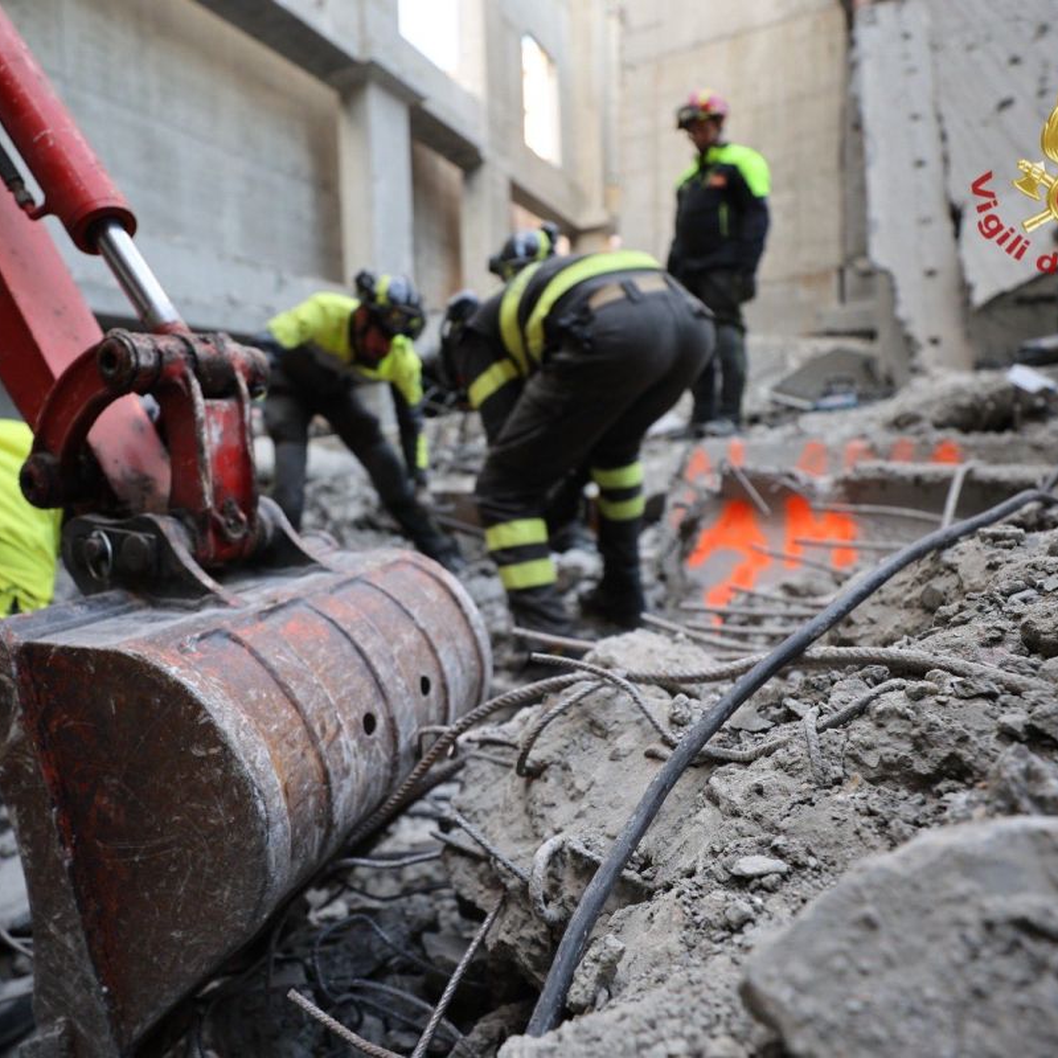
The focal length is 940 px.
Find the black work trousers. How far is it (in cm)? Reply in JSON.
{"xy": [589, 419], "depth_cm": 251.6}
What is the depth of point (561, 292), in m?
2.49
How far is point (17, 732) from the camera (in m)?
1.23
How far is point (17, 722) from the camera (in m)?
1.23
